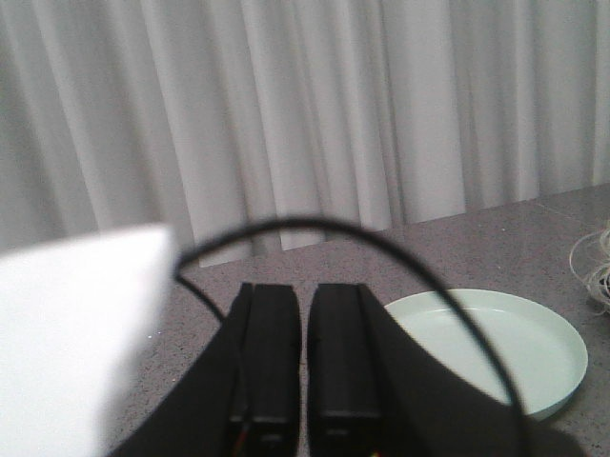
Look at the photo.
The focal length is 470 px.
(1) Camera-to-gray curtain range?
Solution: 68.4 centimetres
